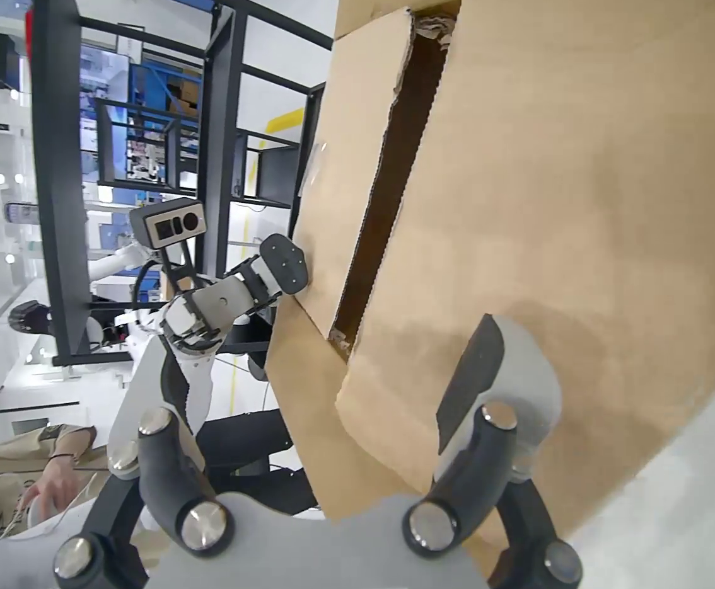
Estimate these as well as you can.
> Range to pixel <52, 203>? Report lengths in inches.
Roughly 19.9 in from the viewpoint.
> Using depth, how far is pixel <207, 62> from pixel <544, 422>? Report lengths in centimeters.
approx 108.7 cm
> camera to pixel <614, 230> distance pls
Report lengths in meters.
I'd say 0.115 m.
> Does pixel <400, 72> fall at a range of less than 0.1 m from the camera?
no
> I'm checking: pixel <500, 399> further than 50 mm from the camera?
yes
